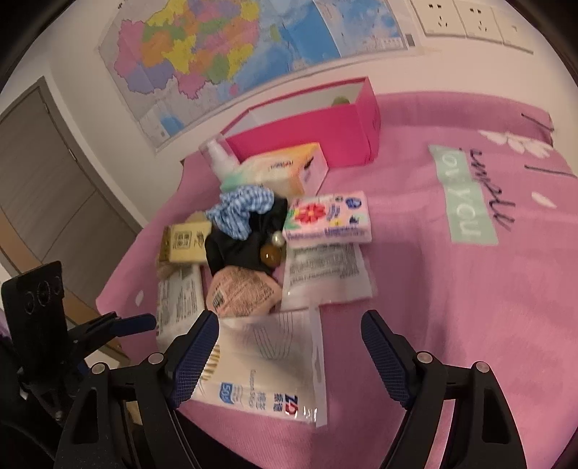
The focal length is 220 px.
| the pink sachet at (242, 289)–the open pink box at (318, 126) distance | 223mm |
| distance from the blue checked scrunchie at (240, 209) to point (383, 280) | 141mm |
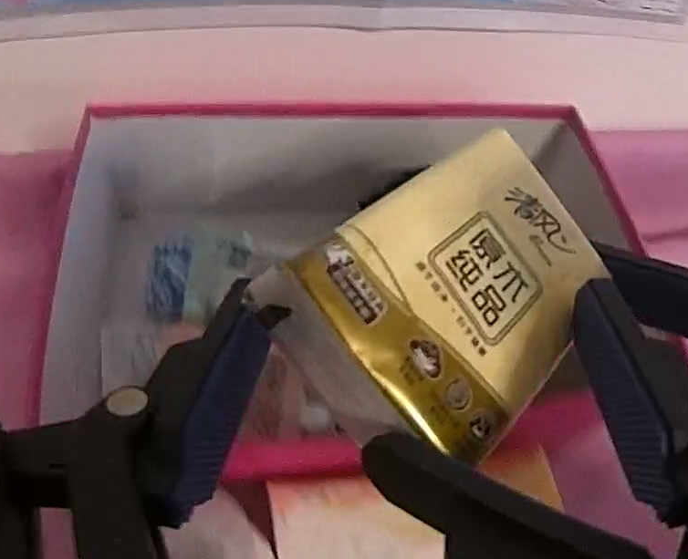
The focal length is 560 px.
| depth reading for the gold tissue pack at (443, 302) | 113mm |
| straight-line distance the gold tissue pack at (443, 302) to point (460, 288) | 6mm |
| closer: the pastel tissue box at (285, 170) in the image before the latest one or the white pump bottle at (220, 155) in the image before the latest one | The pastel tissue box |
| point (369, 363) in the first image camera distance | 128mm |
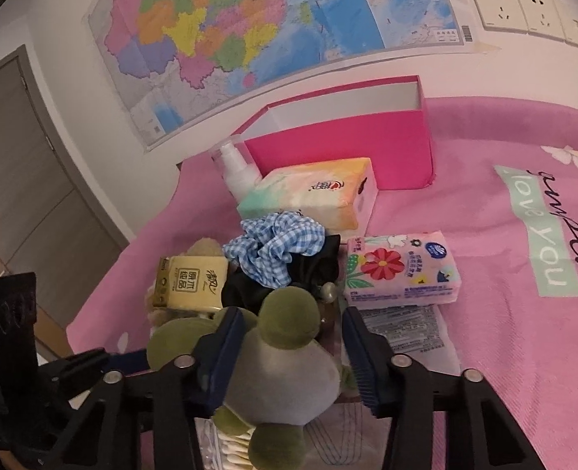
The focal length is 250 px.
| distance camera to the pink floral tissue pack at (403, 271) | 141mm |
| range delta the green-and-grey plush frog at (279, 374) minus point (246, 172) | -190mm |
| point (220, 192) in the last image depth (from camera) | 486mm |
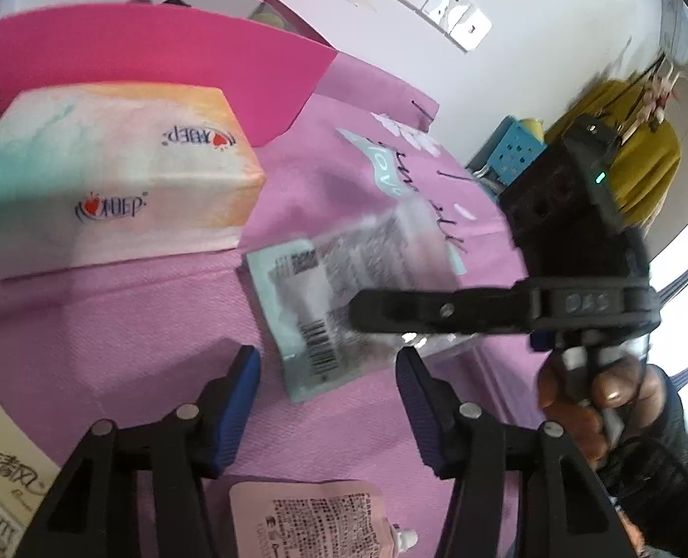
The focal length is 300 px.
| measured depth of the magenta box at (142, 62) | 100mm |
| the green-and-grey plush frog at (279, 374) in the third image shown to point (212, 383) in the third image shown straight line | 38mm |
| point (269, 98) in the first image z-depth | 428mm |
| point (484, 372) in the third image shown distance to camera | 99mm |
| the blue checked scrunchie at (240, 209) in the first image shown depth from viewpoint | 203mm |
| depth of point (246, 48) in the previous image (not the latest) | 395mm |
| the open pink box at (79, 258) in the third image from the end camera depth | 260mm |
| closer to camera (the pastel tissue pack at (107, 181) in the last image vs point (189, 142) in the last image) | The pastel tissue pack at (107, 181) in the last image |
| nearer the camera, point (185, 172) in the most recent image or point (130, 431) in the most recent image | Point (130, 431) in the most recent image |
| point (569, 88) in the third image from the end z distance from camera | 336mm |
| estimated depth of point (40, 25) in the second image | 256mm |
